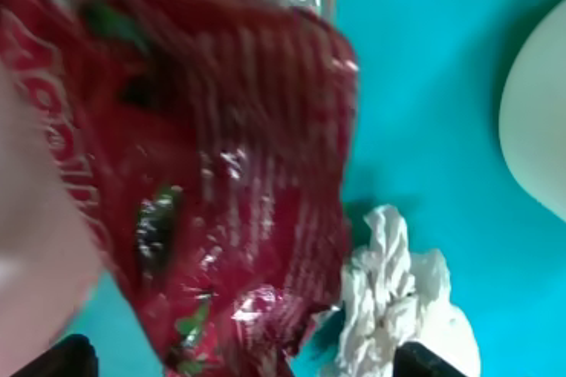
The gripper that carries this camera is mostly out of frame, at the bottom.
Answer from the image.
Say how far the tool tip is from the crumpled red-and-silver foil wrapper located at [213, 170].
Around 1.7 in, I'd say.

